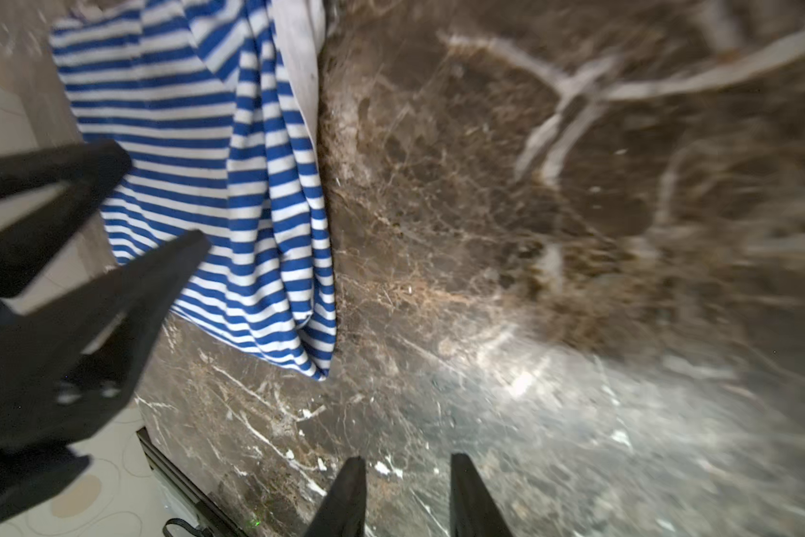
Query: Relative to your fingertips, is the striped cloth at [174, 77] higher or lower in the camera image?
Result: Higher
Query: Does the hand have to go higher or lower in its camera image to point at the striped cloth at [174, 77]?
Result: Up
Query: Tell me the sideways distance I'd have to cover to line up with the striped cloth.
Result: 4.5 inches left
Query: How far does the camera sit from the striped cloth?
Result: Approx. 6.2 inches
